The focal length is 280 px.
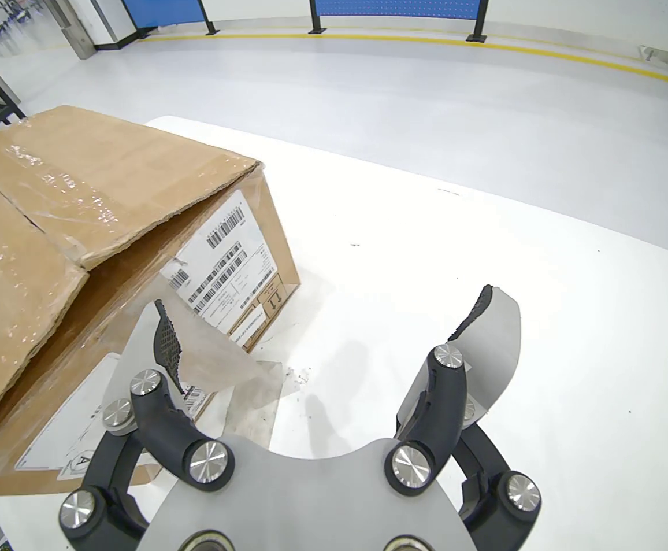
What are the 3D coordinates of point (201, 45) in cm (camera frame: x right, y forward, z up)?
(-139.9, 277.3, 241.3)

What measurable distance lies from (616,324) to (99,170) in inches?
18.59

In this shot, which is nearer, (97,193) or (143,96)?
(97,193)

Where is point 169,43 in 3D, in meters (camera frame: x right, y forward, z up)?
(-1.919, 3.009, 2.689)

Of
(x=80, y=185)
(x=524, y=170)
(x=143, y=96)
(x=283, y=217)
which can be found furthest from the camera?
(x=143, y=96)

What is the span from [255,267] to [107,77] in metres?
4.025

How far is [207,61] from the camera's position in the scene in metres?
2.497

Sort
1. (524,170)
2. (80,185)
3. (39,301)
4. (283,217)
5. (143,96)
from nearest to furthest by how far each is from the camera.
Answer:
(39,301) → (80,185) → (283,217) → (524,170) → (143,96)

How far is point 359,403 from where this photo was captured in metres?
0.249

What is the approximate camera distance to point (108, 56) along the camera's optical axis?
3154 mm

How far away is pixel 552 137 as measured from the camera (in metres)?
1.442

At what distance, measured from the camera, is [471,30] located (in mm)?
2100

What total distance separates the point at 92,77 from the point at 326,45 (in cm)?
265.5

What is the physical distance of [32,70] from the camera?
3.213 meters

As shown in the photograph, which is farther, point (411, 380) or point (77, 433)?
point (411, 380)

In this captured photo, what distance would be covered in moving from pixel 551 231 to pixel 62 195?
46.3 centimetres

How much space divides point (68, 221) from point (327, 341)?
0.224 meters

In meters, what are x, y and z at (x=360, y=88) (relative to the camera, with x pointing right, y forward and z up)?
(0.170, 1.875, 1.263)

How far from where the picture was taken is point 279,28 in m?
2.672

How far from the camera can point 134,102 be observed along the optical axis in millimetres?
2249

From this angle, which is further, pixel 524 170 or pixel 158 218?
pixel 524 170

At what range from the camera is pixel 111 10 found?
3.126 meters

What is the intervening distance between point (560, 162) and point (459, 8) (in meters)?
1.606
